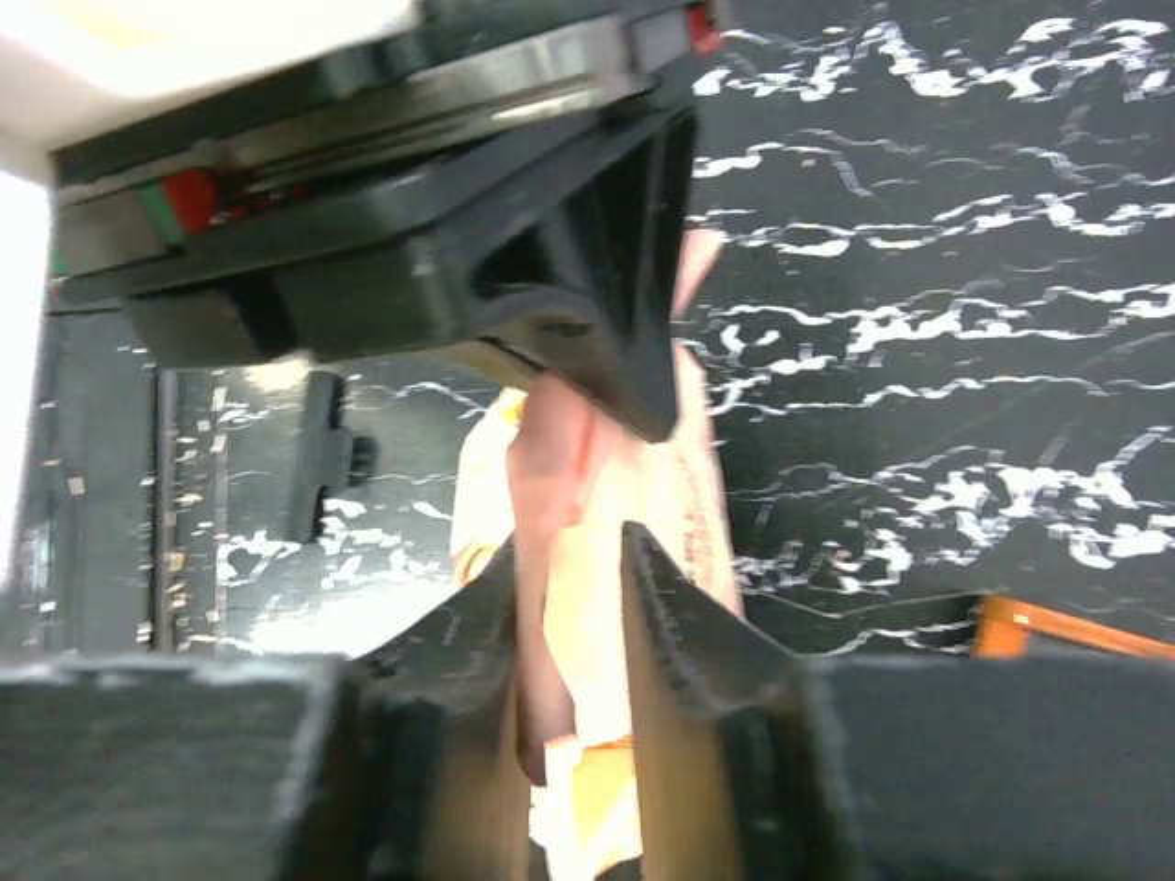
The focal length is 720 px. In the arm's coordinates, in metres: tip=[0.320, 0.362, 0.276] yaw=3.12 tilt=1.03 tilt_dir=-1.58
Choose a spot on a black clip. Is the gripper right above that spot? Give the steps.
Black clip: pixel (336, 459)
Going straight down, the gripper lands at: (602, 555)
Gap right in the picture ≈ -0.155 m
Gap up in the picture ≈ 0.056 m
Picture right, in the arm's axes = (cos(yaw), sin(yaw)) = (cos(3.12), sin(3.12)) = (-1.000, 0.022)
Picture up, in the arm's axes = (-sin(yaw), cos(yaw)) = (-0.022, -1.000)
Move = gap right × picture right + gap up × picture up = -0.155 × (-1.000, 0.022) + 0.056 × (-0.022, -1.000) = (0.154, -0.059) m
New position = tip + move = (0.320, 0.362) + (0.154, -0.059) = (0.474, 0.303) m
Length of the move = √(0.154² + (-0.059)²) = 0.165 m
Lined up (within 0.02 m)? 0.165 ≥ 0.02, so no
